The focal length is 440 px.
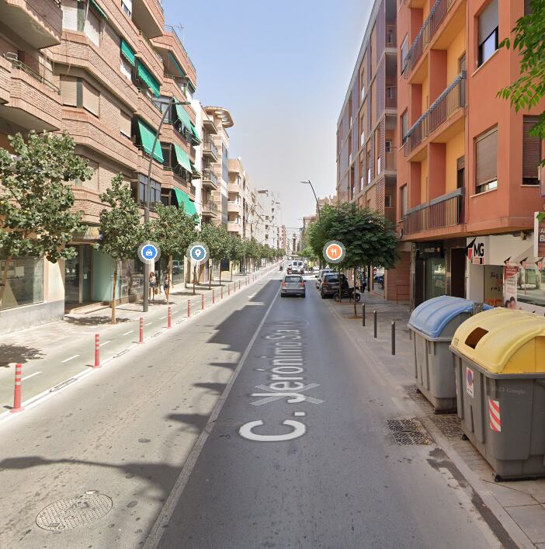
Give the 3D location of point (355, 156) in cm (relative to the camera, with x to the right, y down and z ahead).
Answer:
(746, -1065, 3997)

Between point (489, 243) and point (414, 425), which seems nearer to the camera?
point (414, 425)

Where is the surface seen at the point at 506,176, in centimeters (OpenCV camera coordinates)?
(571, -238, 1080)

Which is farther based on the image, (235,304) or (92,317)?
(235,304)

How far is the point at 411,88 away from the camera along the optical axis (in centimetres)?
1998

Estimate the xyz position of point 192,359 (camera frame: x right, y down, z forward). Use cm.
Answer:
(-206, 219, 1135)

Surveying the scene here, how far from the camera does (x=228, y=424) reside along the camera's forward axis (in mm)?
6805

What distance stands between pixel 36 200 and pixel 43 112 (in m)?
6.43

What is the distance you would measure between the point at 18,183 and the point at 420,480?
10.2 meters

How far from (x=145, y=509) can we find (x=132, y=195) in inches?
914

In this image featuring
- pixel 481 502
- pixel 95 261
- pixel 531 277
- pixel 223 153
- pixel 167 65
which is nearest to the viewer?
pixel 481 502

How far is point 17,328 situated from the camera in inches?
616

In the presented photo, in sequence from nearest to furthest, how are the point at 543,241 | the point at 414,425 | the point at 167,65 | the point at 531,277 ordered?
the point at 414,425, the point at 543,241, the point at 531,277, the point at 167,65

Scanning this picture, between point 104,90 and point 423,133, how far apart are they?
47.9 ft

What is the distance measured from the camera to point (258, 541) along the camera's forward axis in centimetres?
388

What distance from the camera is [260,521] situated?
4.20 meters

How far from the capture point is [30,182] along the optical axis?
10.4 m

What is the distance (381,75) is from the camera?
94.0 ft

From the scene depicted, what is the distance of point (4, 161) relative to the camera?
9766 mm

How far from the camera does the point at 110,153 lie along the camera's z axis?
20.9 meters

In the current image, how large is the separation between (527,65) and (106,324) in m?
16.1

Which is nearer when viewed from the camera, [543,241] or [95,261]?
[543,241]

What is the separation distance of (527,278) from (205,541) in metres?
10.4
